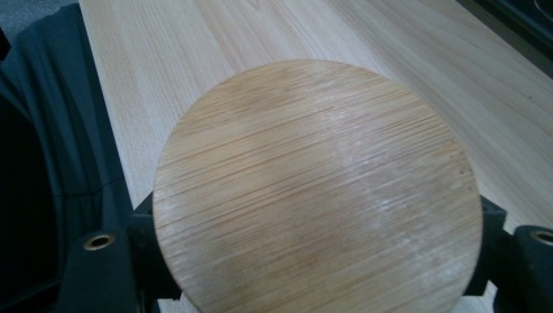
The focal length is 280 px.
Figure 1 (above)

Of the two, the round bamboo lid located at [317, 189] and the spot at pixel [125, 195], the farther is the spot at pixel [125, 195].
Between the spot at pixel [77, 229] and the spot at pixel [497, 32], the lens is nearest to the spot at pixel [77, 229].
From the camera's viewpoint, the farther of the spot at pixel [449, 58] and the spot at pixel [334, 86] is the spot at pixel [449, 58].
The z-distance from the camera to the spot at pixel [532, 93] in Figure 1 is 17.9 centimetres.
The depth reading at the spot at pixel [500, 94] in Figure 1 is 17.8 centimetres.
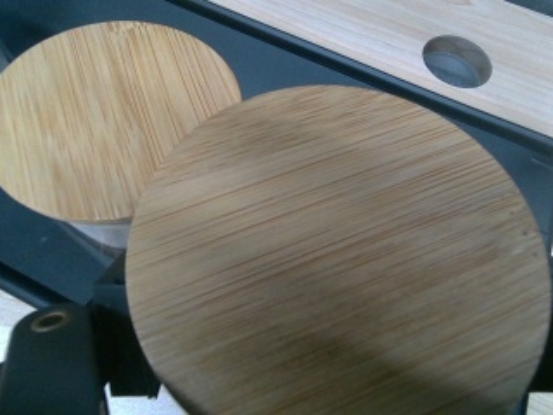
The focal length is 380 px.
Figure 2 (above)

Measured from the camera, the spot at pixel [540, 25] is 28.5 centimetres away.
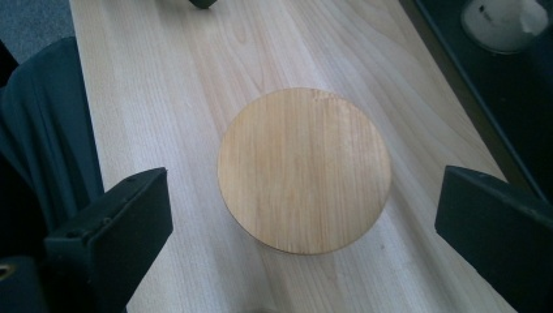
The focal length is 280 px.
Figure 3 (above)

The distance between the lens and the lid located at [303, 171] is 10.9 centimetres.
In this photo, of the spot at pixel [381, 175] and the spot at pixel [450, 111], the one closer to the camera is the spot at pixel [381, 175].
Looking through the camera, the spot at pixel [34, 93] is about 23.5 centimetres away.
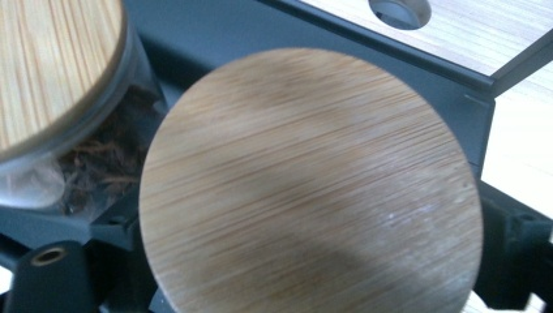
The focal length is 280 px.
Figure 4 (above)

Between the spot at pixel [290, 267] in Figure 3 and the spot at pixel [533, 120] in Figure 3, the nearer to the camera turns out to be the spot at pixel [290, 267] in Figure 3.
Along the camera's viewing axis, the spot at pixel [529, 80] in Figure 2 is 25.9 centimetres out.
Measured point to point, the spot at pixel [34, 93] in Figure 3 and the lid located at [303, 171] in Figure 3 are 25.4 centimetres apart.
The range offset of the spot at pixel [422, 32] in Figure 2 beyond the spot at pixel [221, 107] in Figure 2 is 16.6 centimetres.
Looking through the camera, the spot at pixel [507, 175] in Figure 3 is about 20.0 centimetres away.
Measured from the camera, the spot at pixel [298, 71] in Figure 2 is 23.0 centimetres away.
